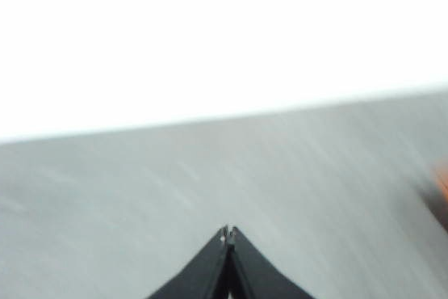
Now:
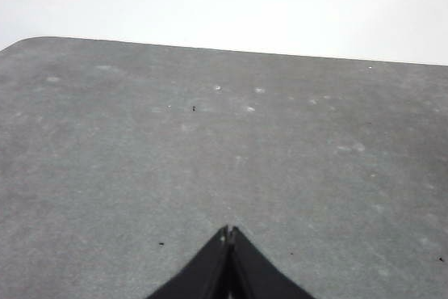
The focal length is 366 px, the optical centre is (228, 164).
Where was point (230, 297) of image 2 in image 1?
on the gripper
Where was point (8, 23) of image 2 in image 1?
out of view
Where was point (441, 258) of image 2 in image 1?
out of view
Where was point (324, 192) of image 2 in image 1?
hidden
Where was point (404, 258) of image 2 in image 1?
out of view
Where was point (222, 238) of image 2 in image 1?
on the gripper
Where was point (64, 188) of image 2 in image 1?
out of view
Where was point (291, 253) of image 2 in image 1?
out of view
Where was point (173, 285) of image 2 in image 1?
on the gripper
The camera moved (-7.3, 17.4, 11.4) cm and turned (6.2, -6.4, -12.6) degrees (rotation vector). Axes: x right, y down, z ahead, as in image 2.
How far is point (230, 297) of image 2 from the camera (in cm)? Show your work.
Match in image 1: it moves with the camera, so can't triangulate
Estimated depth ~ 12.5 cm
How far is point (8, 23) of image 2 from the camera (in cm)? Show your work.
Match in image 1: out of view, so can't triangulate
Estimated depth ~ 66.9 cm
